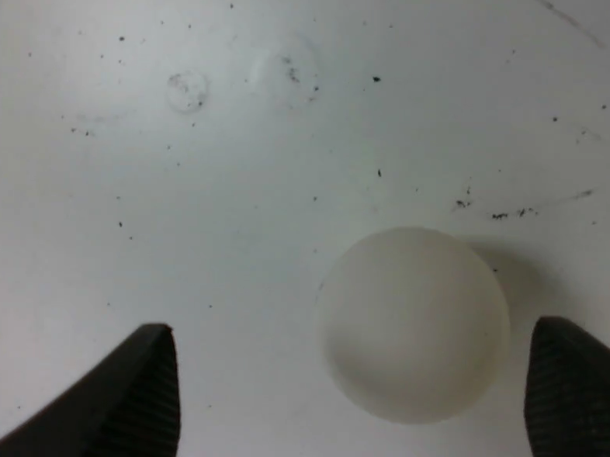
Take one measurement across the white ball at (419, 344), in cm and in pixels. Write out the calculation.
Actual size ≈ 4.0 cm
Opposite edges: (382, 232), (444, 418)
Size in the image = √((444 − 382)² + (418 − 232)²) = 196 px
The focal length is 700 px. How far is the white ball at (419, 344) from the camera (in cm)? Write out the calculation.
Distance = focal length × actual size / size in the image = 700 × 4.0 / 196 = 14.3 cm
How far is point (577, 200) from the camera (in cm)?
15.7
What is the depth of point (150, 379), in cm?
10.3
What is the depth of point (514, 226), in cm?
16.0
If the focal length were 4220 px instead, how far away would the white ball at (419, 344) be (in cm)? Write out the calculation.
Distance = focal length × actual size / size in the image = 4220 × 4.0 / 196 = 86.1 cm
